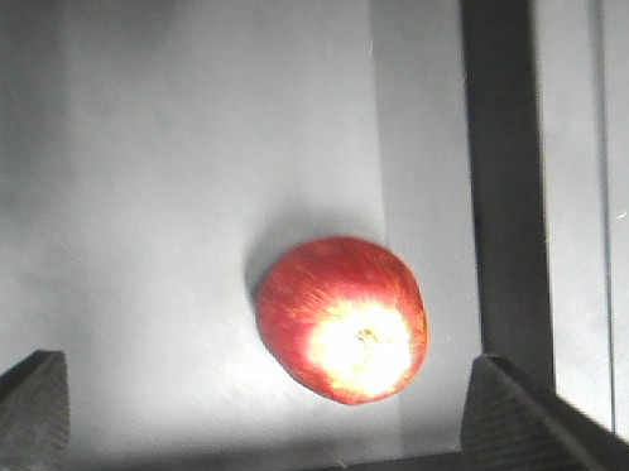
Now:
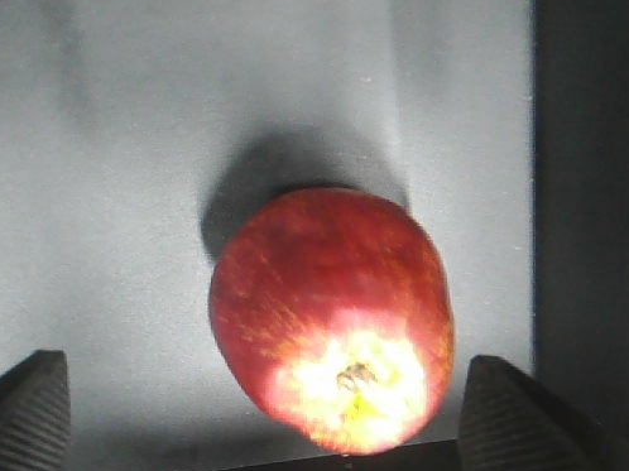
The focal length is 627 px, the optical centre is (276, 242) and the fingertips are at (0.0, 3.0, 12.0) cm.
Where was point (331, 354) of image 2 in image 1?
[349, 320]
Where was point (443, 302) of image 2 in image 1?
[419, 296]
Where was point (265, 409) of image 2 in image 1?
[303, 364]
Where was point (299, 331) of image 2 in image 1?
[329, 304]
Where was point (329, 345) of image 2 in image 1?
[348, 312]
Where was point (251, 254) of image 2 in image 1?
[292, 268]
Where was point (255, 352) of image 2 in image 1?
[298, 323]
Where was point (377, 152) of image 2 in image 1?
[368, 222]
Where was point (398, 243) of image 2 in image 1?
[389, 261]
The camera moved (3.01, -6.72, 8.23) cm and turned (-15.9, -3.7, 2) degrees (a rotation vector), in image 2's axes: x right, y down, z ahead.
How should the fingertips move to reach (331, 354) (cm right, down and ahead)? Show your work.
In image 1: (349, 320)
Lens distortion: small
With the camera's turn undone = (349, 320) rotated by (15.9, 3.7, -2) degrees = (391, 141)
Disparity in y = 141 - 354 = -213 px
Pixels from centre = 141 - 242 = -101 px
Depth = (focal length · move down - pixels from centre · move ahead) / disparity = (627 · (-6.72) - (-101) · 8.23) / (-213) = (-4213.44 - (-831.23)) / (-213) = -3382.21 / (-213) = 15.9 cm
Right of the camera = (x - centre x) · depth / focal length = (331 - 276) · 15.9 / 627 = 1.4 cm
Down from the camera = (y - centre y) · depth / focal length = (354 - 242) · 15.9 / 627 = 2.8 cm
From the fingertips = (right, down, depth) - fingertips = (1.4, 2.8, 15.9) - (0.0, 3.0, 12.0) = (1.4, -0.2, 3.9) cm
Would the fingertips close on that exact spot? no
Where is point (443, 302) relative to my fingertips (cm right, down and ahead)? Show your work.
In image 1: (419, 296)
Lens distortion: small
With the camera's turn undone = (419, 296) rotated by (15.9, 3.7, -2) degrees = (464, 114)
Disparity in y = 114 - 302 = -188 px
Pixels from centre = 114 - 242 = -128 px
Depth = (focal length · move down - pixels from centre · move ahead) / disparity = (627 · (-6.72) - (-128) · 8.23) / (-188) = (-4213.44 - (-1053.44)) / (-188) = -3160 / (-188) = 16.8 cm
Right of the camera = (x - centre x) · depth / focal length = (443 - 276) · 16.8 / 627 = 4.5 cm
Down from the camera = (y - centre y) · depth / focal length = (302 - 242) · 16.8 / 627 = 1.6 cm
From the fingertips = (right, down, depth) - fingertips = (4.5, 1.6, 16.8) - (0.0, 3.0, 12.0) = (4.5, -1.4, 4.8) cm
Would the fingertips close on that exact spot? no
